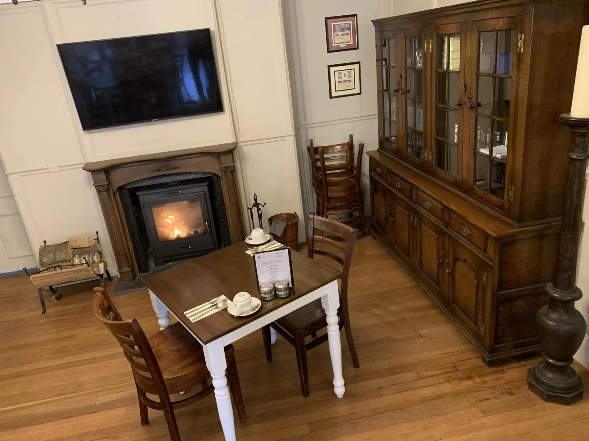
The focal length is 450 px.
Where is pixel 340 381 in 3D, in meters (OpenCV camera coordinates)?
(0.26, 0.89, 2.46)

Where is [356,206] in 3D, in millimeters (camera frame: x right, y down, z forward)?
(600, -133, 4352)

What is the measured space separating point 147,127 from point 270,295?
239 centimetres

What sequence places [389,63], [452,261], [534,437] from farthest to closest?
[389,63], [452,261], [534,437]

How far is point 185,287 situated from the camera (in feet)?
7.52

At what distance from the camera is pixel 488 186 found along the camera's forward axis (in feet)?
8.23

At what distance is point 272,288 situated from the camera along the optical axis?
208cm

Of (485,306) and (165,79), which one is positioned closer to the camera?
(485,306)

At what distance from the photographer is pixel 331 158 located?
4.49m

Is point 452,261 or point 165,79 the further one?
point 165,79

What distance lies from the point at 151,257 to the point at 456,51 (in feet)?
10.5

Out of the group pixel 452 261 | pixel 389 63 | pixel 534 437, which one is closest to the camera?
pixel 534 437

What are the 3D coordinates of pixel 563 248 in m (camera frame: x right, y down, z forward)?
(1.26, 0.13, 2.10)

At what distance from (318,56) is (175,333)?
2.99 m

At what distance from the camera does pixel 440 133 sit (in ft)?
9.80

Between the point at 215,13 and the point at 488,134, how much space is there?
7.79 ft

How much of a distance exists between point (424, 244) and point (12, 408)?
284 centimetres

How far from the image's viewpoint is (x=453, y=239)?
272 cm

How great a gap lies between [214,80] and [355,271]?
200 cm

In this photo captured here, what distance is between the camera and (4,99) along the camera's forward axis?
3.62 meters

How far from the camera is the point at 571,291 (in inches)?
84.7

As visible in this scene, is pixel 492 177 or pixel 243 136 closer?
pixel 492 177

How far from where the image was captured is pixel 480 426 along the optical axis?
7.23ft
